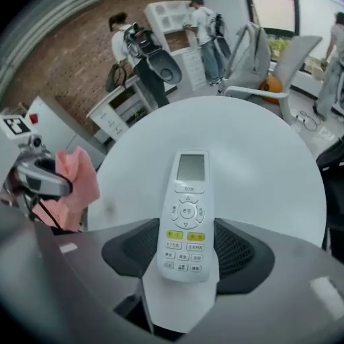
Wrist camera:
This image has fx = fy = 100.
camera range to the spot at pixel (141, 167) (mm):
190
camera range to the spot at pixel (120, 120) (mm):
1568
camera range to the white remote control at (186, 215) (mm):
106
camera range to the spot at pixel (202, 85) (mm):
1665
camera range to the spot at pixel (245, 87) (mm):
347
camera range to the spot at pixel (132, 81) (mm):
1267
